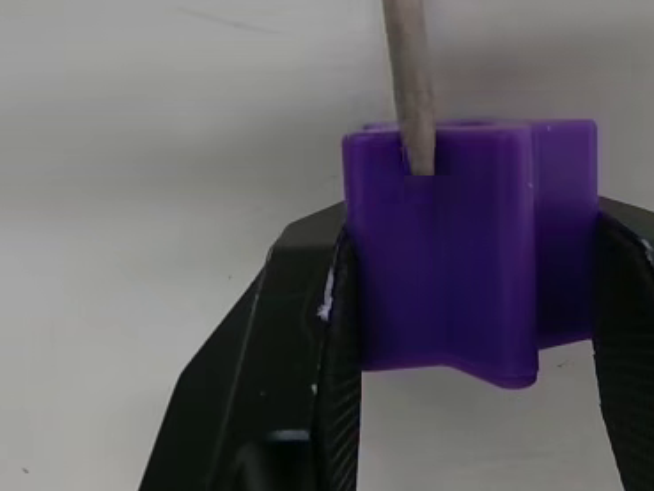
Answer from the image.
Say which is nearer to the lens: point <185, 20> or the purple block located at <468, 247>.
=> the purple block located at <468, 247>
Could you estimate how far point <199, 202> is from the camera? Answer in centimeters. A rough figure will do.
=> 11 cm
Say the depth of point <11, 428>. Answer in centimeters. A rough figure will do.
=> 11 cm
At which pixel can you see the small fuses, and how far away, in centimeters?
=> no small fuses in view
